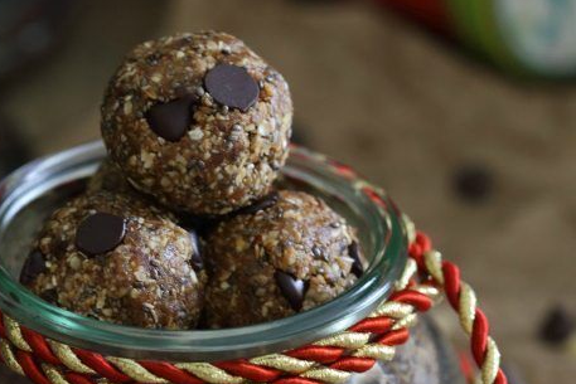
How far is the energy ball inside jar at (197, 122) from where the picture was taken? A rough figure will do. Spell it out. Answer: forty centimetres
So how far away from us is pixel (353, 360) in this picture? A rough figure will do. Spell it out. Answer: forty-one centimetres
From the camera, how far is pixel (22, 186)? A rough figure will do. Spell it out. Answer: forty-five centimetres
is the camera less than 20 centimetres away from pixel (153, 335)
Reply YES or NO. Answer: NO
